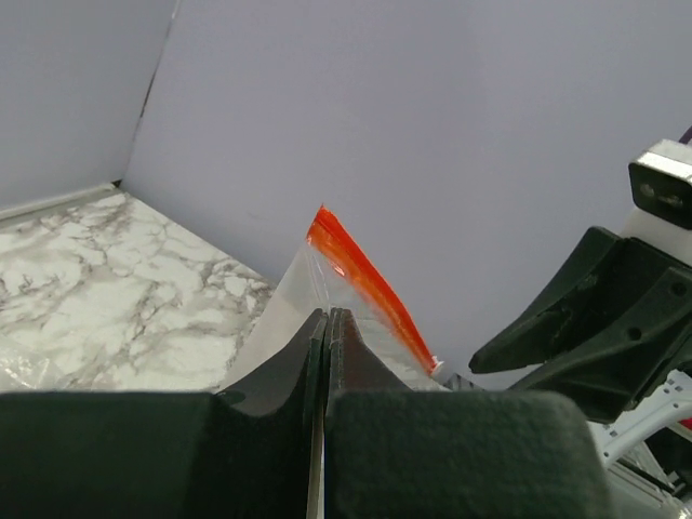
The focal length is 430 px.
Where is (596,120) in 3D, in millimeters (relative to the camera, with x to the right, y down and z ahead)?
(362, -212, 616)

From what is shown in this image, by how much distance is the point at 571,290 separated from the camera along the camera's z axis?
0.868 ft

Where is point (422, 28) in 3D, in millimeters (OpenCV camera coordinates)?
(107, -350, 622)

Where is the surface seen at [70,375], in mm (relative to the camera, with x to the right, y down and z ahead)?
(-288, 114, 432)

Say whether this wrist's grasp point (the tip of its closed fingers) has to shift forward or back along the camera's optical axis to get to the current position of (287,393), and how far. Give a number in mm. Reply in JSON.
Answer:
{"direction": "back", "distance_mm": 74}

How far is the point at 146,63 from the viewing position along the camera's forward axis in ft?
2.275

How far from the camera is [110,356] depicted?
0.476 meters

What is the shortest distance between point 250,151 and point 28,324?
0.430 metres

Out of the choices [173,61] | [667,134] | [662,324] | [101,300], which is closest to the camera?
[662,324]

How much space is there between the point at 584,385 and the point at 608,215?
514 millimetres

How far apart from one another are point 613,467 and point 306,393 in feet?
3.464

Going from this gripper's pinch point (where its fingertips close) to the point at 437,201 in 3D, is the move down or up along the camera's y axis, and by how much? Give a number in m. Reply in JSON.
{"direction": "up", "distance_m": 0.125}

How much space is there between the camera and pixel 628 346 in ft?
0.754

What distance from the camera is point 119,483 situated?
0.029 metres

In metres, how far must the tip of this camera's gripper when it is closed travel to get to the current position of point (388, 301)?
0.026

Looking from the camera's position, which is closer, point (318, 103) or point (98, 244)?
point (98, 244)

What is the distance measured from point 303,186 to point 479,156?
0.983 ft

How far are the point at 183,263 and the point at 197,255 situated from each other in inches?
1.59

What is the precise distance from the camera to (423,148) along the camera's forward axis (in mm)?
683

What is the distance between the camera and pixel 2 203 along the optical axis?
577 millimetres

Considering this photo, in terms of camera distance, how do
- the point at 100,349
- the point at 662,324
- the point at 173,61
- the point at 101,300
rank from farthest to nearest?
1. the point at 173,61
2. the point at 101,300
3. the point at 100,349
4. the point at 662,324

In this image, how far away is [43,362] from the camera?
0.428m

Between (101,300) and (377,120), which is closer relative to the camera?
(101,300)

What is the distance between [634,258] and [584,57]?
0.468 meters

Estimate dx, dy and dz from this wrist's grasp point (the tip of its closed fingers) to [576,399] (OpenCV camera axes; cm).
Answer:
(14.6, 6.3, 10.7)

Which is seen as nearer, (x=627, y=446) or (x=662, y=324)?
(x=662, y=324)

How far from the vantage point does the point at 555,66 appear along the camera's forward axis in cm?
60.2
